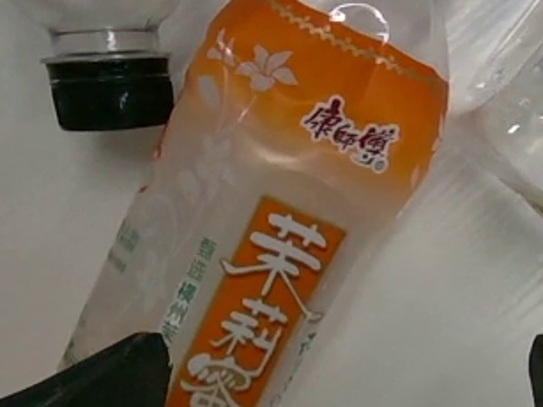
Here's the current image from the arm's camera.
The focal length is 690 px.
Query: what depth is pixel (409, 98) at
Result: About 0.156 m
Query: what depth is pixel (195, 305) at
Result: About 0.164 m
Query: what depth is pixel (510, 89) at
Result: About 0.154 m
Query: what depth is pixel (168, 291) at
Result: About 0.166 m
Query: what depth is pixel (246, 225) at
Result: About 0.159 m
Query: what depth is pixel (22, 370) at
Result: About 0.232 m
